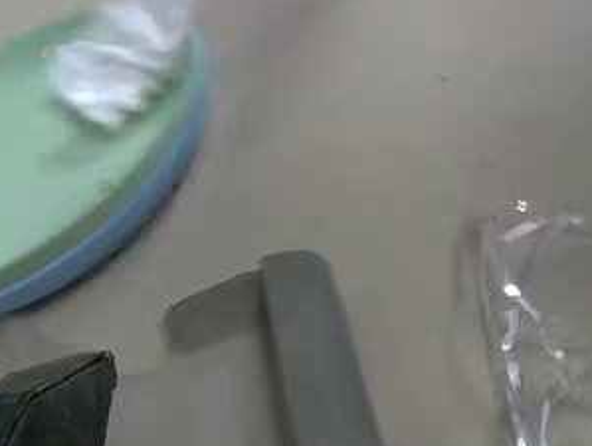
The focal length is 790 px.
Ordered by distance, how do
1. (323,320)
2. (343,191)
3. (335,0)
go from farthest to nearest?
(335,0), (343,191), (323,320)

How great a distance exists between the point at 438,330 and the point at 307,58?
146 mm

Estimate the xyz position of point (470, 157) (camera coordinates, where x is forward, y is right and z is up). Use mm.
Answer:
(257, 57, 21)

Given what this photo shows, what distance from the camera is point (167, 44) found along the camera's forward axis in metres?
0.35

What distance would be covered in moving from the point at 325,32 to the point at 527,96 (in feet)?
0.33

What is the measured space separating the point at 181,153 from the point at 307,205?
62mm

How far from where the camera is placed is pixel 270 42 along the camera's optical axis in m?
0.34

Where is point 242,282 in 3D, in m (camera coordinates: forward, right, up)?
(0.253, -0.017, -0.019)

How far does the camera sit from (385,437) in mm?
204

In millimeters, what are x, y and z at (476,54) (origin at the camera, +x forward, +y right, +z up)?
(289, 65, 61)

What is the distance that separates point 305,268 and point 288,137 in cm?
8.5

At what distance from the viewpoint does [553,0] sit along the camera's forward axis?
0.29 m

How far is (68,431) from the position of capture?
8.4 cm

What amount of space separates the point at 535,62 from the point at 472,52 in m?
0.03

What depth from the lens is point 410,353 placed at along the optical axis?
21.8 centimetres

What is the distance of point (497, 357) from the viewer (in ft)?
0.68

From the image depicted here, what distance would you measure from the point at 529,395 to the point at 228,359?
90 mm

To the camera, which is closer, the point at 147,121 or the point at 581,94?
the point at 581,94

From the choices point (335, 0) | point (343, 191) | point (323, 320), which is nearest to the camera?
point (323, 320)

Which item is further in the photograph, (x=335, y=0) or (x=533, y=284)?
(x=335, y=0)

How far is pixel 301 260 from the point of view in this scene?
0.741ft

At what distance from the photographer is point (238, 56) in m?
0.34

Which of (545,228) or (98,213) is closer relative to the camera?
(545,228)
